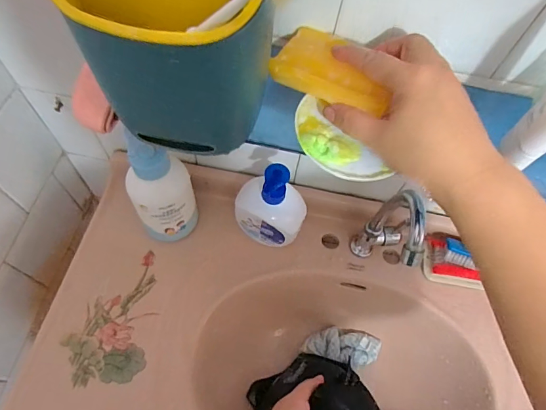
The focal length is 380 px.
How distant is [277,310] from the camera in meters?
0.576

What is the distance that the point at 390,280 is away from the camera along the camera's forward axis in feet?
1.861

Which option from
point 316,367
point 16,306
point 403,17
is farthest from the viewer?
point 16,306

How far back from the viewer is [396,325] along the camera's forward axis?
59.4 centimetres

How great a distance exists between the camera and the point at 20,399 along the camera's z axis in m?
0.454

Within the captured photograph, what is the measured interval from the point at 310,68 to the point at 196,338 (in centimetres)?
36.6

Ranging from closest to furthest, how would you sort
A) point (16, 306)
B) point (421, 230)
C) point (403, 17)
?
point (403, 17), point (421, 230), point (16, 306)

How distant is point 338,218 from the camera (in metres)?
0.596

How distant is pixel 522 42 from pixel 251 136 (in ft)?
0.802

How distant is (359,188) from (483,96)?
0.741 feet

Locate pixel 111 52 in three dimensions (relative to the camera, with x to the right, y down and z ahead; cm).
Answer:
(-9.3, -8.7, 21.8)

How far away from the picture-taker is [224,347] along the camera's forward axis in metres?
0.533

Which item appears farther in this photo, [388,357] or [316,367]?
[388,357]

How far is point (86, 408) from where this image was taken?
1.509 ft

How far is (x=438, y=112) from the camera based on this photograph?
25.0 centimetres

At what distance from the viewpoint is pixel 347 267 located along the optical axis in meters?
0.569

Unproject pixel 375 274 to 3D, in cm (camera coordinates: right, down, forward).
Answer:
(15.2, 10.3, 56.8)

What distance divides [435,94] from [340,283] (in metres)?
0.368

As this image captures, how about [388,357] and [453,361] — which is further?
[388,357]

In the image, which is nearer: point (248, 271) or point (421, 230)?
point (421, 230)

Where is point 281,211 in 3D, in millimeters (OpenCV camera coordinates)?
(12, 9, 510)

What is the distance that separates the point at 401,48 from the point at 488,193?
141 mm

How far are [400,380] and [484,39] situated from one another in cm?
49.5
